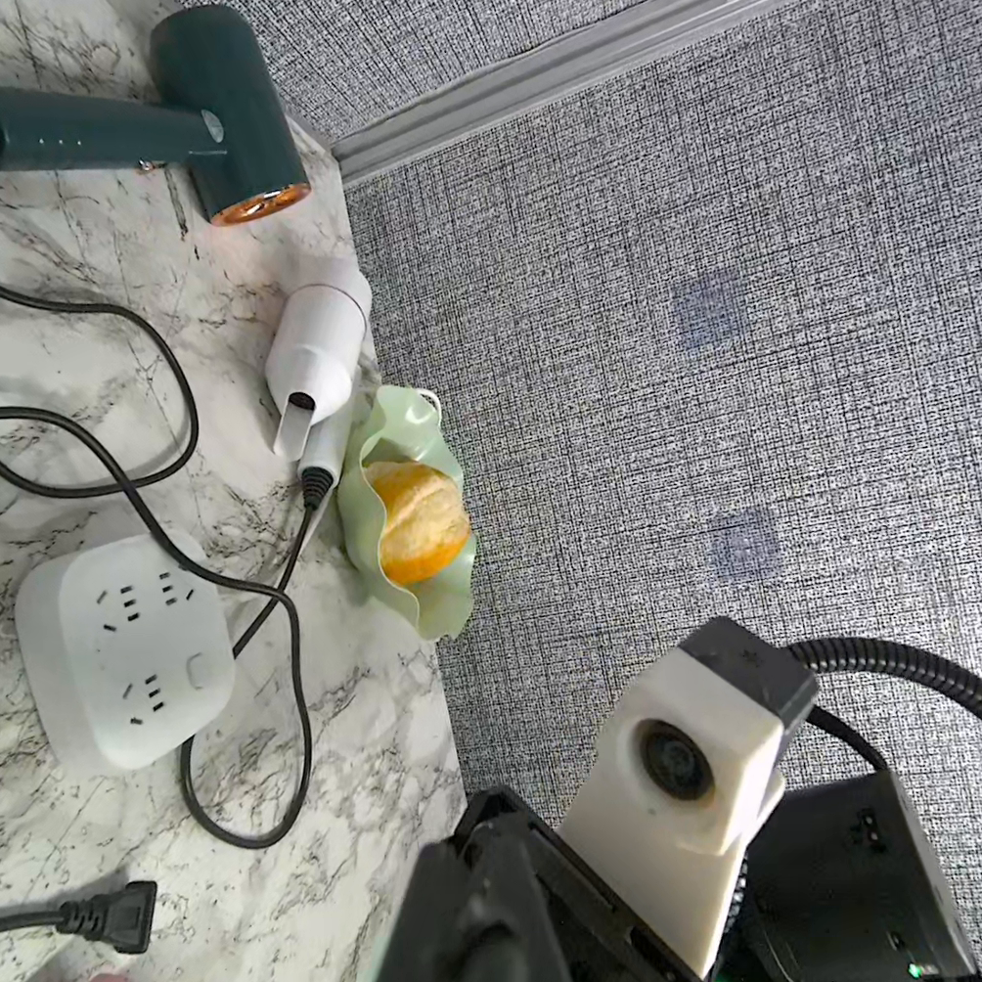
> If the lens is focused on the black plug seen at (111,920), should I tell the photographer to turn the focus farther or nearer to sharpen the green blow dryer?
farther
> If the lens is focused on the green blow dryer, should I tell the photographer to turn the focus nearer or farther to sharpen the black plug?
nearer
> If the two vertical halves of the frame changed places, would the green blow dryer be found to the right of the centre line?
yes
